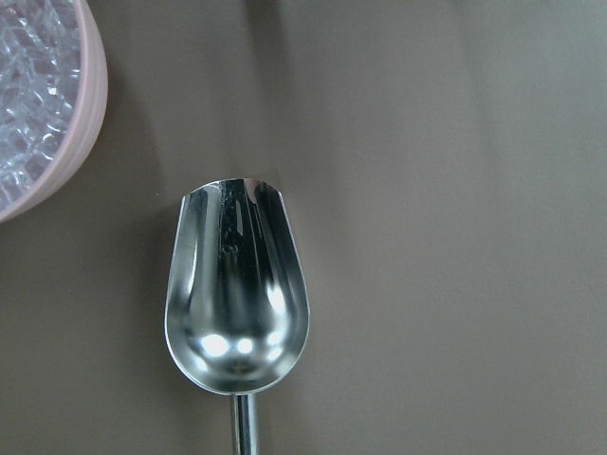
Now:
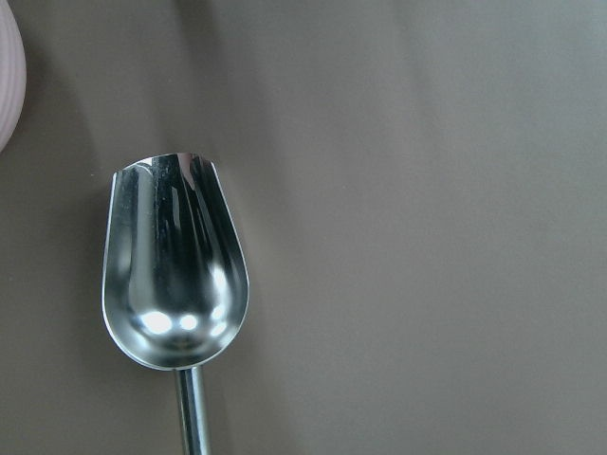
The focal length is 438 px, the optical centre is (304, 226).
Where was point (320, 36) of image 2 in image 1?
[388, 71]
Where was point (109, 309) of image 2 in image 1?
[170, 330]
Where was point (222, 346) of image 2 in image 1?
[280, 374]
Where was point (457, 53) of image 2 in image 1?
[523, 94]
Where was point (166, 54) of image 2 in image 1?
[237, 81]
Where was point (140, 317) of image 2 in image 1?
[199, 339]
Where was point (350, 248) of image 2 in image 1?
[405, 281]
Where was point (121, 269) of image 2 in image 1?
[184, 290]
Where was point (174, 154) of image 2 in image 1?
[241, 179]
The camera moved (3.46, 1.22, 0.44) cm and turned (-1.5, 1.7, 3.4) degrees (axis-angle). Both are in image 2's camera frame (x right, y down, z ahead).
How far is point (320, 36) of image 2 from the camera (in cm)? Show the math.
Same point in image 1: (388, 71)
Lens distortion: small
Corrected for the turn = (388, 71) rotated by (1.5, -1.7, -3.4) degrees = (366, 54)
Shift in x = 366 - 320 = 46 px
Pixels from centre = 366 - 304 = 62 px
Depth = (focal length * move right - pixels from centre * move ahead) / shift = (438 * 3.46 - 62 * 0.44) / 46 = (1515.48 - 27.28) / 46 = 1488.2 / 46 = 32.4 cm
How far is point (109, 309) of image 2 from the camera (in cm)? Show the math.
Same point in image 1: (170, 330)
Lens distortion: small
Corrected for the turn = (170, 330) rotated by (1.5, -1.7, -3.4) degrees = (163, 327)
Shift in x = 163 - 109 = 54 px
Pixels from centre = 163 - 304 = -141 px
Depth = (focal length * move right - pixels from centre * move ahead) / shift = (438 * 3.46 - (-141) * 0.44) / 54 = (1515.48 - (-62.04)) / 54 = 1577.52 / 54 = 29.2 cm
